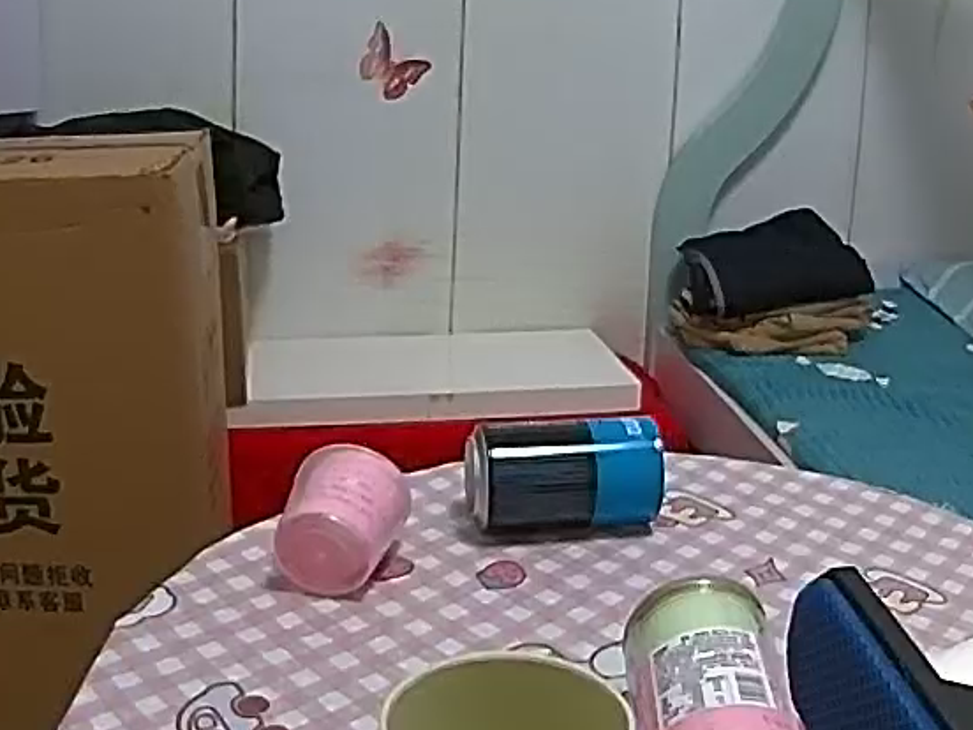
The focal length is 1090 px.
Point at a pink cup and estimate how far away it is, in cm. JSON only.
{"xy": [341, 522], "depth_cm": 56.7}
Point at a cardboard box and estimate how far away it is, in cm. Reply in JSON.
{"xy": [27, 298], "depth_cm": 119.4}
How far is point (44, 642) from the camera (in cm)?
131.1
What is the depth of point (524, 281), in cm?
201.8
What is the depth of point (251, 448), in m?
1.634
